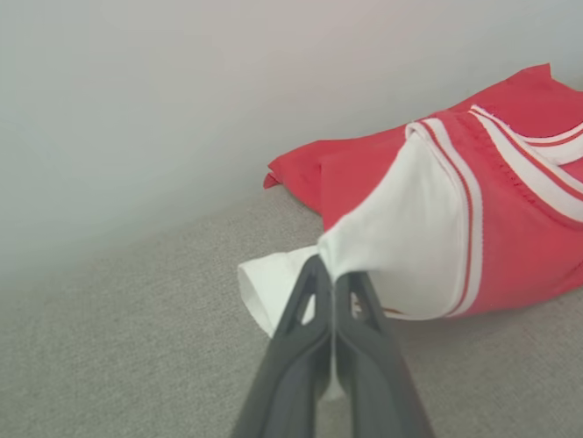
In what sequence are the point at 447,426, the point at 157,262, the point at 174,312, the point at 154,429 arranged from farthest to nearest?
the point at 157,262, the point at 174,312, the point at 154,429, the point at 447,426

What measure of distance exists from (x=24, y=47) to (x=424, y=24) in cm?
41.6

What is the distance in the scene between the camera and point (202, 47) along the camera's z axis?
0.453 m

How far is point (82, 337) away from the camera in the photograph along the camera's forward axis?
291 millimetres

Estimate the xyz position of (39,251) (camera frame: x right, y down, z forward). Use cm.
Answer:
(-29.1, 3.8, 53.3)

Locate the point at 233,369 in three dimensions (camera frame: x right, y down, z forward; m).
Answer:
(-0.032, 0.085, 0.243)

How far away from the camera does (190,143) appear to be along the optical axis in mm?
509

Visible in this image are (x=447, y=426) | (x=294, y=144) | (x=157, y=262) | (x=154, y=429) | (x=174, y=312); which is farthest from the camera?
(x=294, y=144)

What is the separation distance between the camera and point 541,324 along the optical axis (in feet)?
0.726

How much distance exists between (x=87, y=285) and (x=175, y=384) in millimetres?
130

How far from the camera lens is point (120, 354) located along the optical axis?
0.893ft

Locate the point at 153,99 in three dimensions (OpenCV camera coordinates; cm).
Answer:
(-14.1, -12.4, 47.0)

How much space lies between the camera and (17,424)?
24.9 centimetres

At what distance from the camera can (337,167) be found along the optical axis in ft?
1.201

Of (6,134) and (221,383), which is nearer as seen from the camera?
(221,383)

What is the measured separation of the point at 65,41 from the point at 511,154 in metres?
0.400

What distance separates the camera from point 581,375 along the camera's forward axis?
0.644 feet

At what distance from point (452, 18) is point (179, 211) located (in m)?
0.415

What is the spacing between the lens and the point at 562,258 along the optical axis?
20.8cm

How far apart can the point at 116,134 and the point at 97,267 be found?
185mm

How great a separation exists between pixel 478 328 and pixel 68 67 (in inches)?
16.66

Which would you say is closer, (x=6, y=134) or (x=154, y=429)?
(x=154, y=429)

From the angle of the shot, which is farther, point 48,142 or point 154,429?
point 48,142
